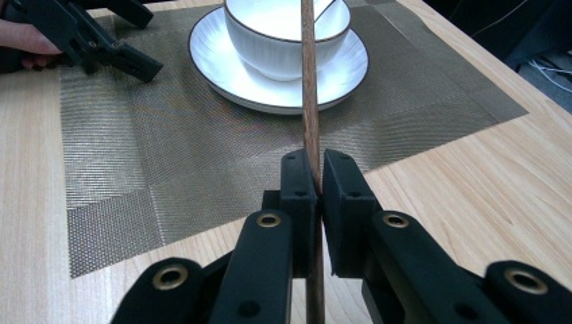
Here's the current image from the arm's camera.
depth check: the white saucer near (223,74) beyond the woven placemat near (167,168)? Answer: Yes.
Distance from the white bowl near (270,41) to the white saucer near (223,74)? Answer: 8.3 cm.
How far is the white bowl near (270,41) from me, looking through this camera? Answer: 23.0 cm.
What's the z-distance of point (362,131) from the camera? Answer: 28.3 cm.
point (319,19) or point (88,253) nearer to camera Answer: Point (88,253).
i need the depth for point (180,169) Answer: 23.6 cm.
